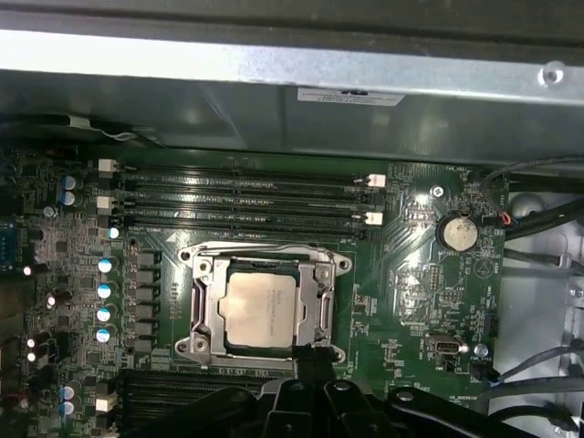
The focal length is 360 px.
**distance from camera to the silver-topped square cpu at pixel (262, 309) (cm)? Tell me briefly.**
In this image, the depth of the silver-topped square cpu at pixel (262, 309) is roughly 21.2cm.

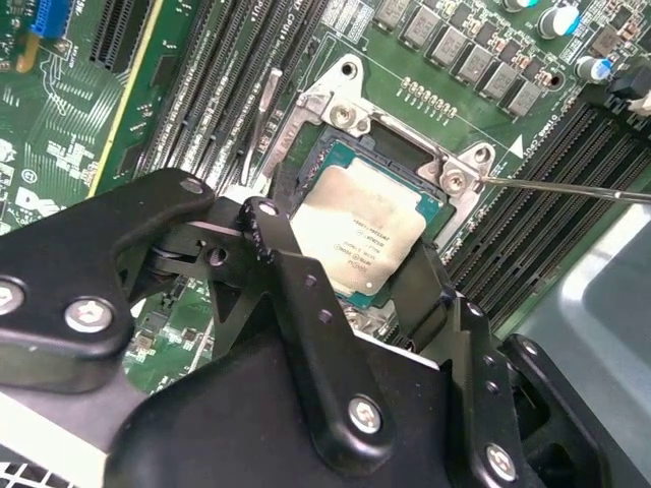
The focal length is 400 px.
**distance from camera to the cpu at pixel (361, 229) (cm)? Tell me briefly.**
In this image, the depth of the cpu at pixel (361, 229) is roughly 14.8cm.

